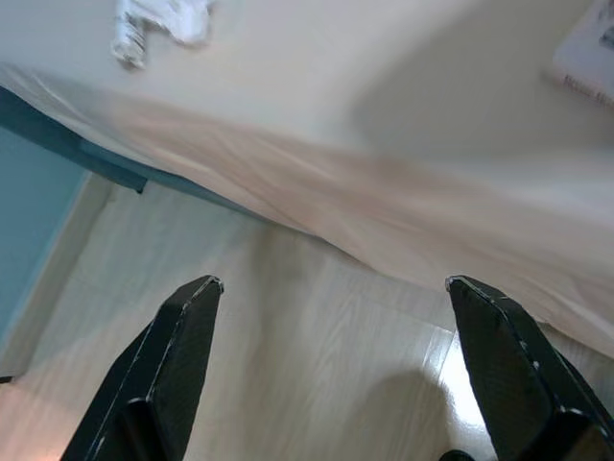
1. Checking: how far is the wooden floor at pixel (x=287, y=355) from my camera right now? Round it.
~64cm
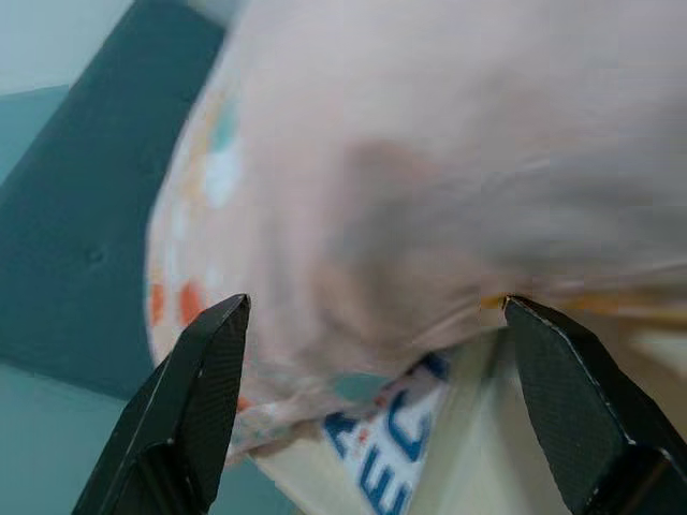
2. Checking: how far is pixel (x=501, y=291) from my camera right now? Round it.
~11cm
